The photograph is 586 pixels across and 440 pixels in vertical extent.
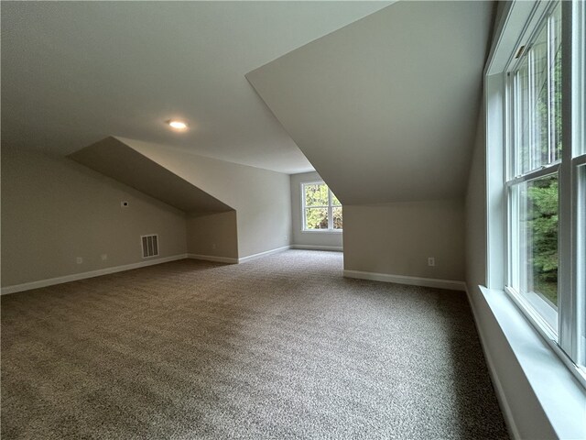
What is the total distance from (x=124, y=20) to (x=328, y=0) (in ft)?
4.02

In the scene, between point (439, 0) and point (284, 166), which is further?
point (284, 166)

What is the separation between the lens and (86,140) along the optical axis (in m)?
3.64

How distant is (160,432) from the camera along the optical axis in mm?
1318

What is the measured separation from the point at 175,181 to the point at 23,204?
2.34 m

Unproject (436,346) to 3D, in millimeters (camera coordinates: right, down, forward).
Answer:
(1198, 1060, 2025)

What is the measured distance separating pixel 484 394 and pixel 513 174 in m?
1.40

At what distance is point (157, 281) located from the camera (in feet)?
14.0

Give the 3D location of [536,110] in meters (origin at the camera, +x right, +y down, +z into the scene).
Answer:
(1.28, -0.58, 1.28)

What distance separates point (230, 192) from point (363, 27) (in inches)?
166

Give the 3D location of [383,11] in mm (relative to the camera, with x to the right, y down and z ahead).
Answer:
(566, -1306, 1520)

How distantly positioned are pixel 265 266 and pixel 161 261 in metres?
2.73

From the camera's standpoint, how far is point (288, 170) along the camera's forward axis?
659 centimetres

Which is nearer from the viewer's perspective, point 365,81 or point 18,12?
point 18,12

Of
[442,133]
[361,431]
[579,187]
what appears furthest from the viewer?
[442,133]

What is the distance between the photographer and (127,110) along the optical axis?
106 inches

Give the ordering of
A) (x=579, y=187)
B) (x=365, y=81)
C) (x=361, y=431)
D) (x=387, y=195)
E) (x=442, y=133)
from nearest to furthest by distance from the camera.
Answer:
(x=579, y=187), (x=361, y=431), (x=365, y=81), (x=442, y=133), (x=387, y=195)

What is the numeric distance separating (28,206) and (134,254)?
1.90 meters

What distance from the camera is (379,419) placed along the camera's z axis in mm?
1352

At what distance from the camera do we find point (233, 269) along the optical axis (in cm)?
496

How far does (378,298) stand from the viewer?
316 cm

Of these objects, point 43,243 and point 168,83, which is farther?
point 43,243

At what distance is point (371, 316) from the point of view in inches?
104
